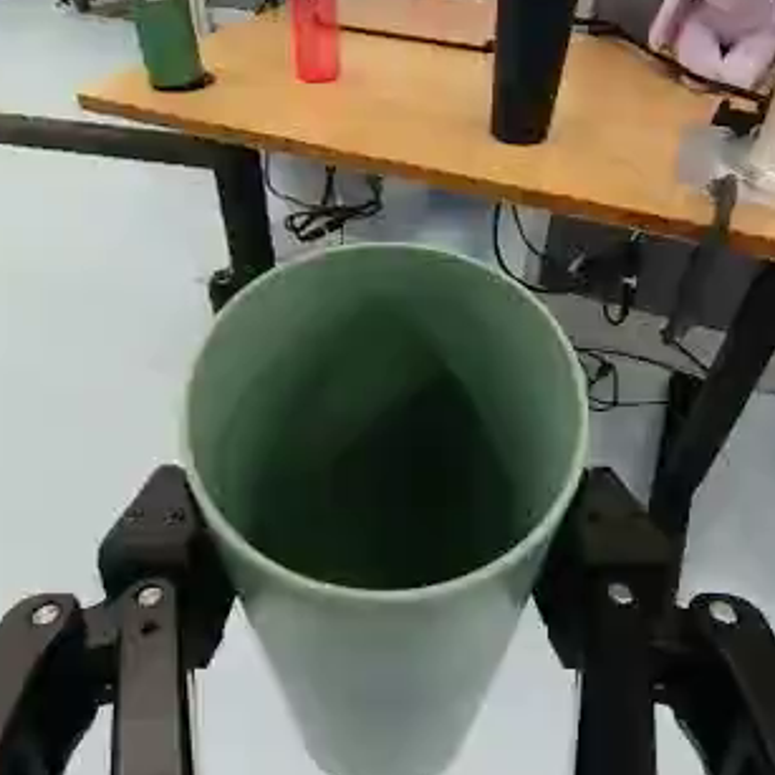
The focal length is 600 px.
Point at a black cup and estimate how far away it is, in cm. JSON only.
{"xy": [536, 1], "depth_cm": 57.1}
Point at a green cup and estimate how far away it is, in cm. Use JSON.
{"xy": [392, 420], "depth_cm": 17.6}
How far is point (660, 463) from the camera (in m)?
1.065
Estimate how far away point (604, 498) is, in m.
0.136
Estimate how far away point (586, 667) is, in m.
0.107
